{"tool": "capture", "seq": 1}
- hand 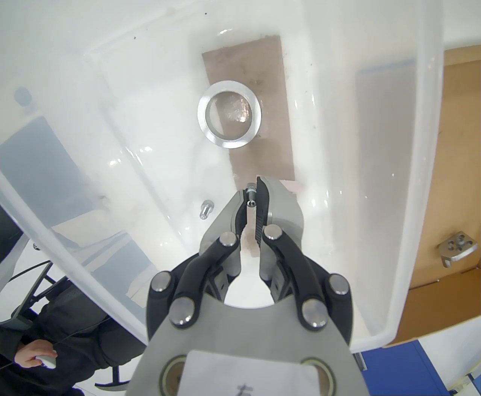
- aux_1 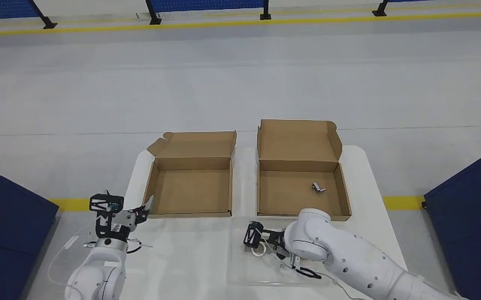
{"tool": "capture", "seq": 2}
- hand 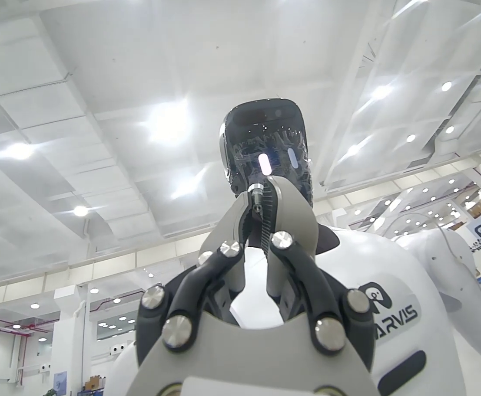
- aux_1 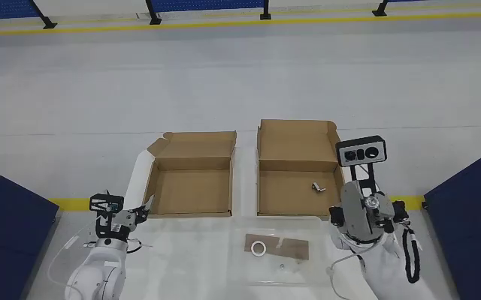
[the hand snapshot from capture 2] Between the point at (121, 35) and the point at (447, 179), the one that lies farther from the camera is the point at (447, 179).
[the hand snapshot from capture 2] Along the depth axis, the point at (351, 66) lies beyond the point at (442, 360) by 282 centimetres.
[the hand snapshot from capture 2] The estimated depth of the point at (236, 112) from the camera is 33 centimetres.
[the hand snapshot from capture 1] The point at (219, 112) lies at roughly 15 centimetres from the camera.
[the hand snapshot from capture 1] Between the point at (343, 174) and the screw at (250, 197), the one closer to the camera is the screw at (250, 197).
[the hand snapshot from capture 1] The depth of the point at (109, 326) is 69 centimetres.
